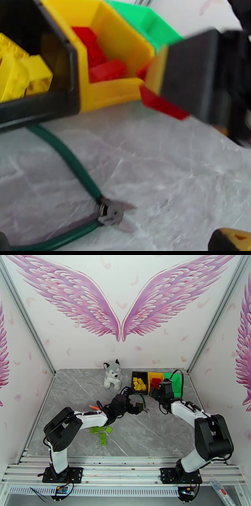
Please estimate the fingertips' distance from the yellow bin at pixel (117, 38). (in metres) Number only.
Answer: 0.307
